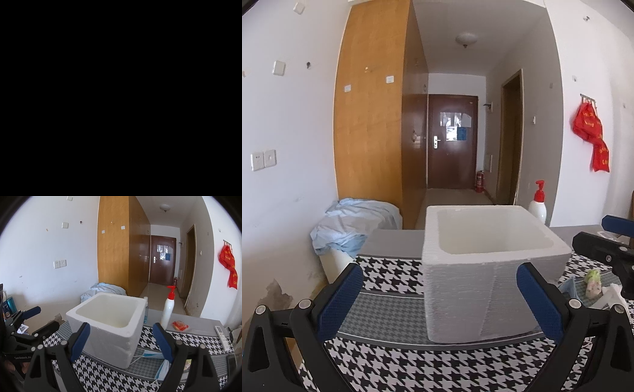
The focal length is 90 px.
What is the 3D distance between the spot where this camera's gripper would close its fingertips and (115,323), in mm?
224

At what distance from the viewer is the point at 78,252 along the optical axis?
1079mm

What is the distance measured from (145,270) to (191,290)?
1572 mm

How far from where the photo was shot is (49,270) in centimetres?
76.2

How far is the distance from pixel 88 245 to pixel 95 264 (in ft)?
1.17

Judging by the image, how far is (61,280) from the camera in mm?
956

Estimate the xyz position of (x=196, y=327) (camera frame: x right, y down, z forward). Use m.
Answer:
(0.389, 0.150, 0.342)

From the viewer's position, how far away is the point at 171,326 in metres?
0.38

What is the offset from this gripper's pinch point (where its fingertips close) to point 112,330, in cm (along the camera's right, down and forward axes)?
(-1.8, 2.2, 3.4)

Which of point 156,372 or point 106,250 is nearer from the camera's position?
point 156,372

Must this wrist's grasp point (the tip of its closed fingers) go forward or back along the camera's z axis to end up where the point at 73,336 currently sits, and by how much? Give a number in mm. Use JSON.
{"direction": "back", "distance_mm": 50}

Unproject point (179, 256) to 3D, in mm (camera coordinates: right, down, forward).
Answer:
(2227, -1608, 2743)

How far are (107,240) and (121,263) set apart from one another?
46.9cm

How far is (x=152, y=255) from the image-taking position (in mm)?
3197

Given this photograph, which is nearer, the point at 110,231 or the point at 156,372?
the point at 156,372

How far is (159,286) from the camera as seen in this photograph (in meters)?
3.29

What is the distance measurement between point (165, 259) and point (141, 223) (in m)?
1.99

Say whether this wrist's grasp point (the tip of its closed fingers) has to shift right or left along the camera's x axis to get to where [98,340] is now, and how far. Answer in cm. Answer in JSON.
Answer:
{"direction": "left", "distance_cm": 5.0}

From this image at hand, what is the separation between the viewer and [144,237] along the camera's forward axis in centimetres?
200.5

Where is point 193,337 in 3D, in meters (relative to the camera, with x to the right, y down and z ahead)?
(0.327, 0.173, 0.295)

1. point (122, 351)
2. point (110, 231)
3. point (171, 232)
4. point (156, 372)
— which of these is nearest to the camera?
point (122, 351)

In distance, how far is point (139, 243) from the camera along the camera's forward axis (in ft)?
5.39

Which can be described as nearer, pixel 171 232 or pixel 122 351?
pixel 122 351

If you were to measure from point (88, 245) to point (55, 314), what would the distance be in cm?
111.2

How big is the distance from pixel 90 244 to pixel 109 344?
1492 millimetres

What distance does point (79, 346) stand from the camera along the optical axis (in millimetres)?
75

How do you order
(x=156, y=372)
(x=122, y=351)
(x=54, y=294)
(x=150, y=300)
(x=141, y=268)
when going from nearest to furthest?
1. (x=122, y=351)
2. (x=156, y=372)
3. (x=54, y=294)
4. (x=141, y=268)
5. (x=150, y=300)
